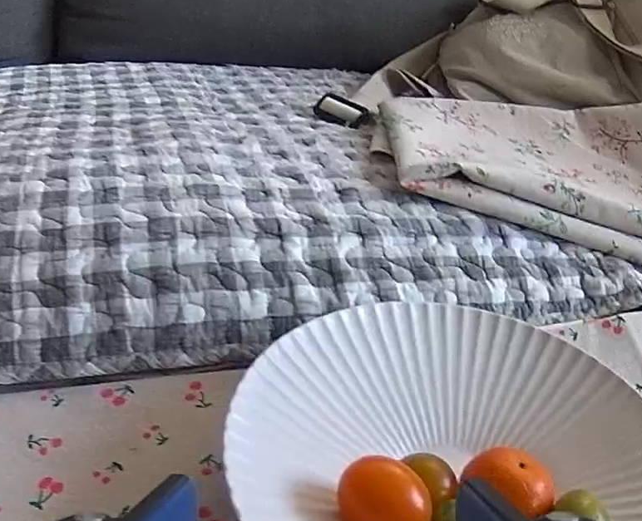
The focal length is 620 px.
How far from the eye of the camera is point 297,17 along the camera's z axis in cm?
74.9

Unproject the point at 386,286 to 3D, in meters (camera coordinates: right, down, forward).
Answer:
(0.038, 0.015, 0.363)

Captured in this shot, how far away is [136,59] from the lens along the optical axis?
738 mm

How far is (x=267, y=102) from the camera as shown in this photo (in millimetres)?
637

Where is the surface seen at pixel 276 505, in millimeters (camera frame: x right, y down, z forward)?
(-17, 90, 216)

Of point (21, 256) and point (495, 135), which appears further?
point (495, 135)

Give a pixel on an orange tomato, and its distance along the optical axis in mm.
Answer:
[384,497], 218 mm

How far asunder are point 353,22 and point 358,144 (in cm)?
32.9

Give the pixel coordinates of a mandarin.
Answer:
(508, 479)

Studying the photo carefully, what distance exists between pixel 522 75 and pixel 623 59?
5.25 inches

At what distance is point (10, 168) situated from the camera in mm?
386

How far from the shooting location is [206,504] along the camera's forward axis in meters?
0.253

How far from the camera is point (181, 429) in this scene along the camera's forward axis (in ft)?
0.951

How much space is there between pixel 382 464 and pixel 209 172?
0.818 feet

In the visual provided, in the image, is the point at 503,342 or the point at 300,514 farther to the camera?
the point at 503,342

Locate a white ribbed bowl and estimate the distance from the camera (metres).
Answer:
(467,365), 0.316 metres

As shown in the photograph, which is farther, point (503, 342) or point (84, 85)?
point (84, 85)

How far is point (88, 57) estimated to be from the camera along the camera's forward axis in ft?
2.412

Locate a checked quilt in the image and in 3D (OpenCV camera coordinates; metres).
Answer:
[85,216], at (-0.139, -0.029, 0.348)

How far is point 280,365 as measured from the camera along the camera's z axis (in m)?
0.281

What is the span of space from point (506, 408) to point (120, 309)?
21.0 cm
